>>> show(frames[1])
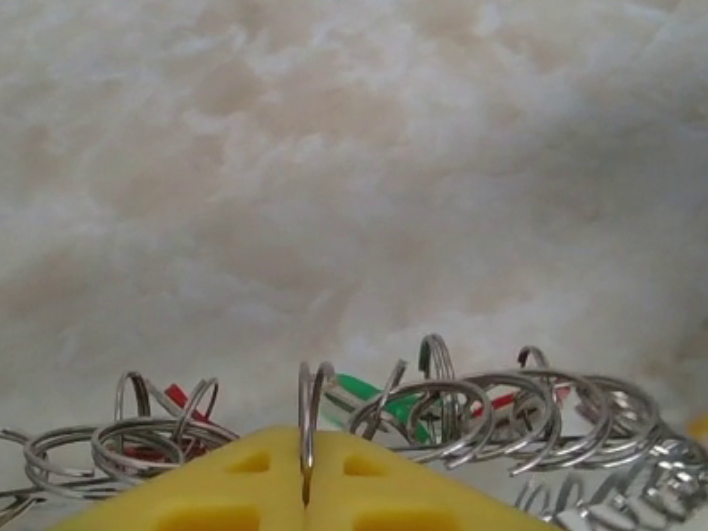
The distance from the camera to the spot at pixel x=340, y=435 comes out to 4 inches.
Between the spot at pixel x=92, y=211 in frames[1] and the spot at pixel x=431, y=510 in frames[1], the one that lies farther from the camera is the spot at pixel x=92, y=211 in frames[1].
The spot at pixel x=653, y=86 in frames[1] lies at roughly 15 inches from the camera.
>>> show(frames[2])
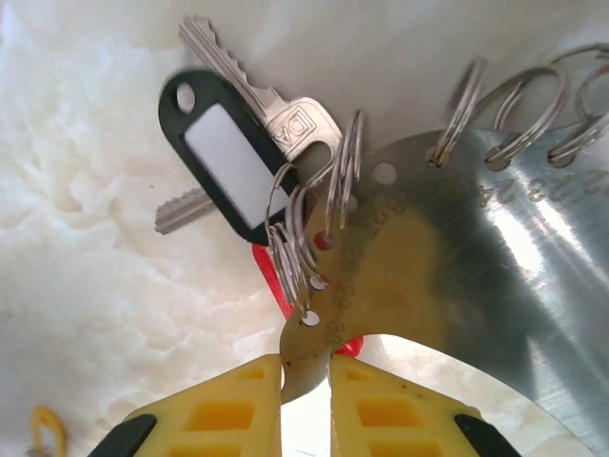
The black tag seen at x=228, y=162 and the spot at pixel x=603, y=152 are 3 inches apart.
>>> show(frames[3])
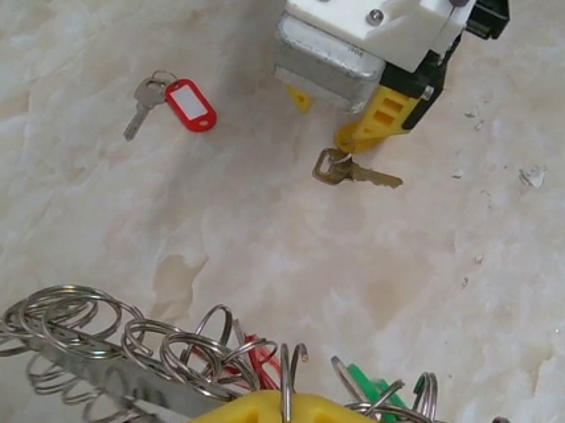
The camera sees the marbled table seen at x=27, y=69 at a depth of 16 inches.
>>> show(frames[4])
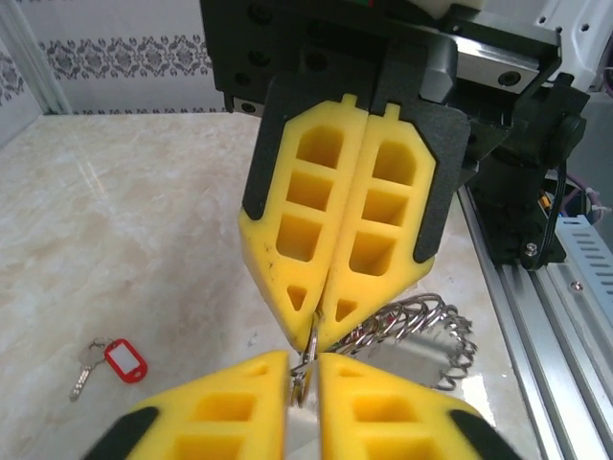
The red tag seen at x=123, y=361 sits 13 inches from the camera.
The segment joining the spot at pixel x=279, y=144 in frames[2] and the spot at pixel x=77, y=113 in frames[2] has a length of 3 inches.
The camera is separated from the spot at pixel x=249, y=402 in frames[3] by 3 inches.
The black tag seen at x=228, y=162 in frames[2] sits 4 inches from the camera.
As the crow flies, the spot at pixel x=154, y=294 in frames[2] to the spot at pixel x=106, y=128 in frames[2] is 2 inches.
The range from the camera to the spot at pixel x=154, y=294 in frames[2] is 5 inches.
